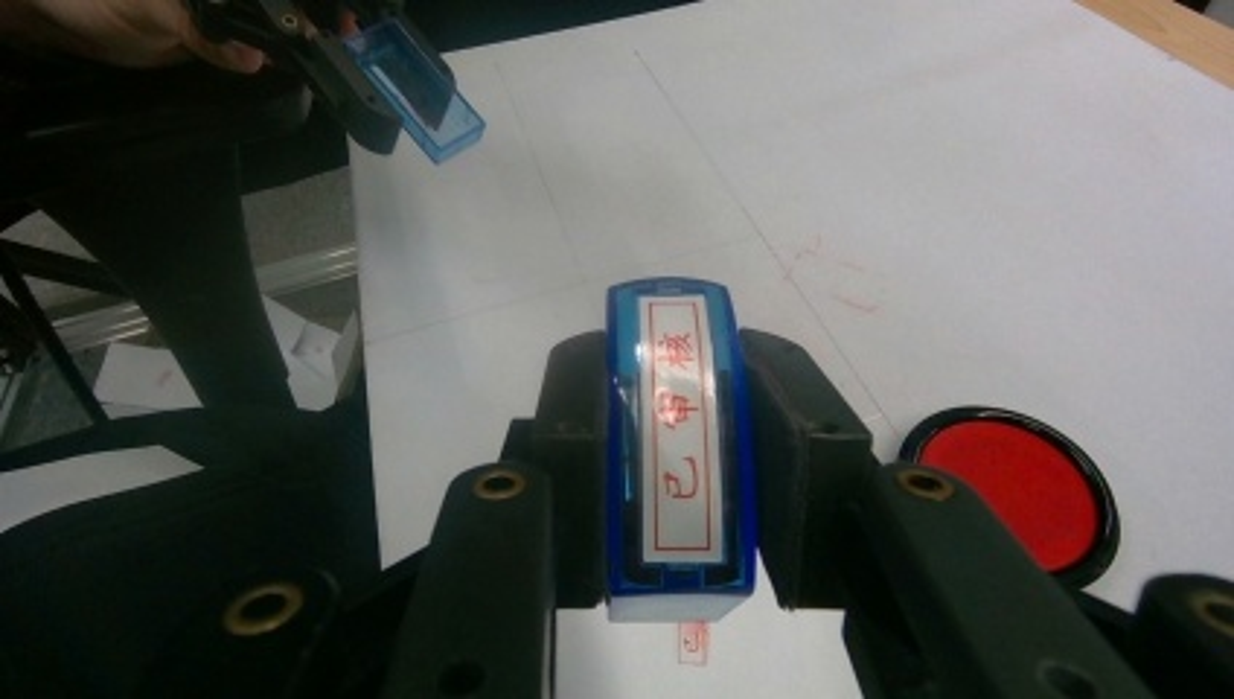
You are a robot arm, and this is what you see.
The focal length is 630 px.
The Euclidean distance from the small blue rectangular plastic stamp seen at (x=679, y=406) to the red-lettered white label seen at (x=682, y=487) measures 11mm.
To grasp the red-lettered white label seen at (x=682, y=487), the gripper must open about 11mm.
Looking through the camera, the red-lettered white label seen at (x=682, y=487) is about 86mm away.
The overall length of the red-lettered white label seen at (x=682, y=487) works out to 38mm.
From the viewpoint of this photo, the small blue rectangular plastic stamp seen at (x=679, y=406) is 90mm away.
